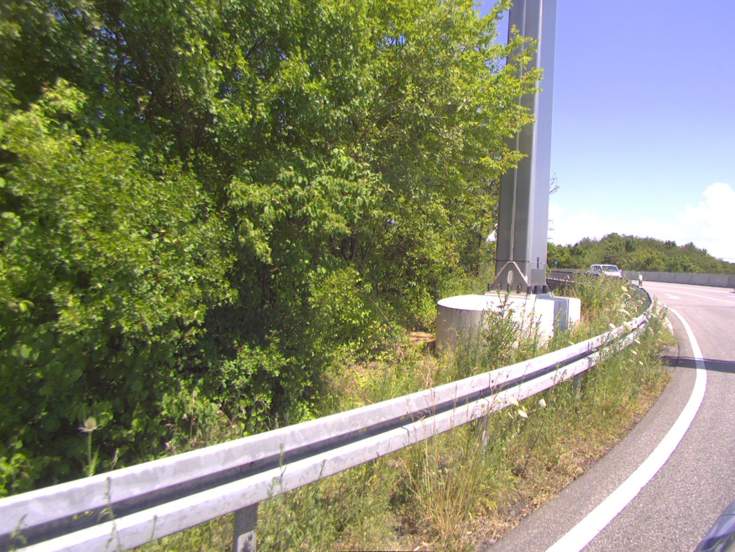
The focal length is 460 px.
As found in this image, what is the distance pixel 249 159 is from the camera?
5810mm

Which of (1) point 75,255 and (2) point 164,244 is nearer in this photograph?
(1) point 75,255

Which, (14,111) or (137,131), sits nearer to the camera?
(14,111)

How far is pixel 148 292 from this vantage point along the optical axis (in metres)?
3.22

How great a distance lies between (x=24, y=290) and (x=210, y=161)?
2893mm

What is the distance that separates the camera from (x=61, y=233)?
281cm

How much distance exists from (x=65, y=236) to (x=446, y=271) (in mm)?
13782

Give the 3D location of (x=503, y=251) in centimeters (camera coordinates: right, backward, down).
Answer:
(277, -914, -48)

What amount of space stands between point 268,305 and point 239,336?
1.48 ft

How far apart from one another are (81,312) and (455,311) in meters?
5.74

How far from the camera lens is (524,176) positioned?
893 centimetres

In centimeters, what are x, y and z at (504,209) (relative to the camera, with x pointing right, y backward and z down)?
(279, -915, -130)

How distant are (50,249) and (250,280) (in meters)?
2.64

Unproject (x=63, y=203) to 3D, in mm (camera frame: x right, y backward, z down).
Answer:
(-1775, -2735, -409)

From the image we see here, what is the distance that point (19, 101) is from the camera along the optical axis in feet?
10.4

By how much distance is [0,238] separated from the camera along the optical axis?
260 centimetres

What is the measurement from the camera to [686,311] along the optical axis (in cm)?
1621

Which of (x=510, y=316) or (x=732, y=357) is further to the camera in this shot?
(x=732, y=357)

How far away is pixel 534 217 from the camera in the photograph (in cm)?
898

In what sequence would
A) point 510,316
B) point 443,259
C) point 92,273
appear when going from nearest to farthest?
point 92,273 → point 510,316 → point 443,259

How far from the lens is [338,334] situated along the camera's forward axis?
7.07 m

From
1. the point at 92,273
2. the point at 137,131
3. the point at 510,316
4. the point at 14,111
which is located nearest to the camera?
the point at 92,273

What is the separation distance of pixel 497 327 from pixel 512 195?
4.07 m
